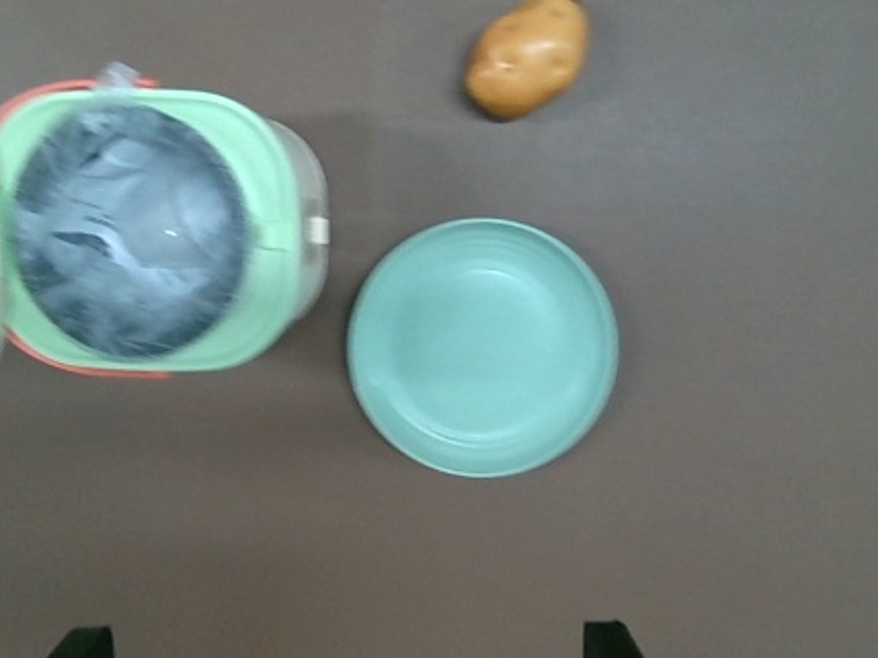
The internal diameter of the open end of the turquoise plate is 18.8 centimetres.
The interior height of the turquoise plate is 1.7 centimetres.
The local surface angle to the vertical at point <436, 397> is 88 deg.
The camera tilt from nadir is 9 deg.
